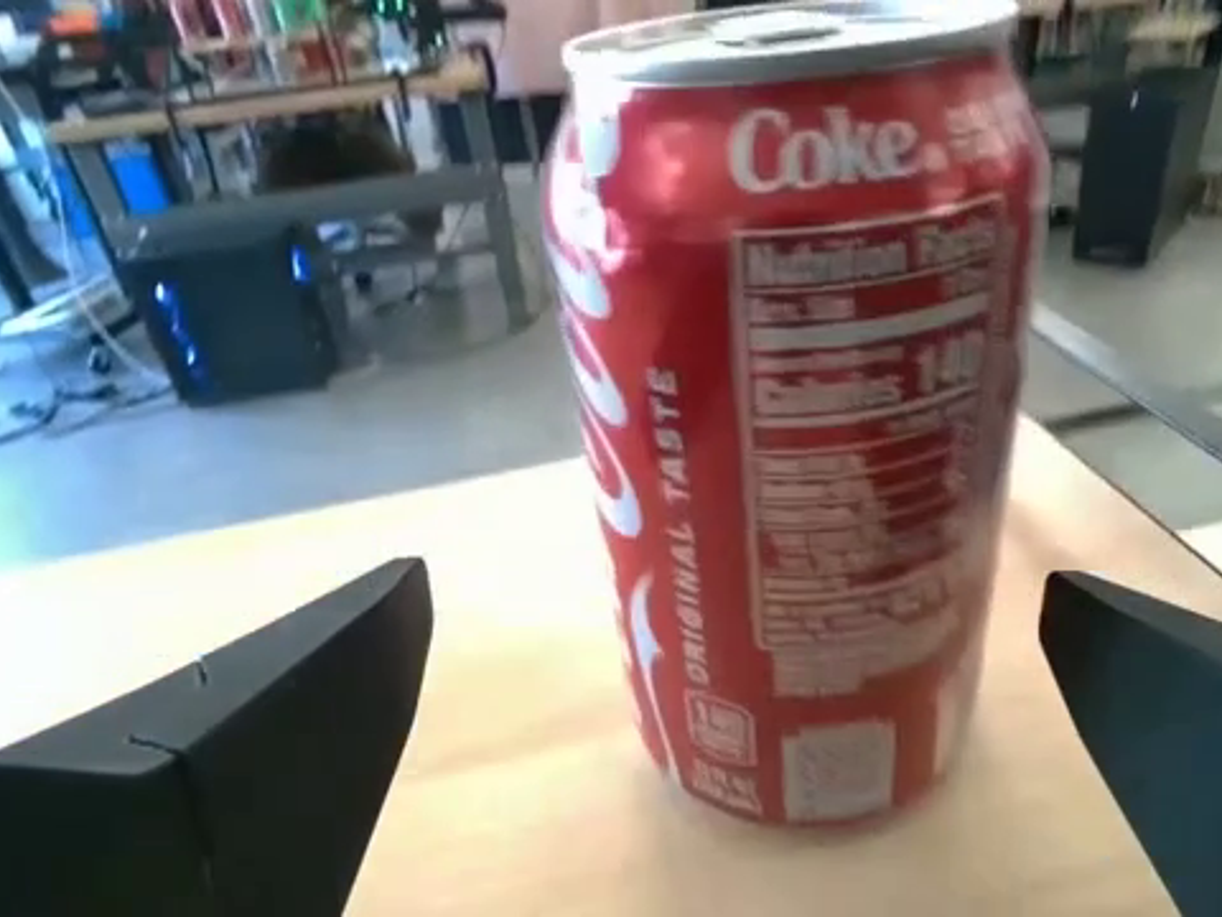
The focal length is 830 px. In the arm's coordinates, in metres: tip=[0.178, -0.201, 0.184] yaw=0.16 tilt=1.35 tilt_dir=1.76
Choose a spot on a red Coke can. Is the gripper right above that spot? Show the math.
Red Coke can: at (795, 406)
Spot straight below the gripper: (758, 597)
Gap right in the picture ≈ 0.007 m
Gap up in the picture ≈ 0.003 m
Picture right, in the arm's axes = (cos(yaw), sin(yaw)) = (cos(0.16), sin(0.16)) = (0.987, 0.159)
Picture up, in the arm's axes = (-sin(yaw), cos(yaw)) = (-0.159, 0.987)
Move = gap right × picture right + gap up × picture up = 0.007 × (0.987, 0.159) + 0.003 × (-0.159, 0.987) = (0.006, 0.004) m
Goal = tip + move = (0.178, -0.201) + (0.006, 0.004) = (0.184, -0.197) m
Distance to move = √(0.006² + 0.004²) = 0.007 m
Lined up (within 0.02 m)? 0.007 < 0.02, so yes
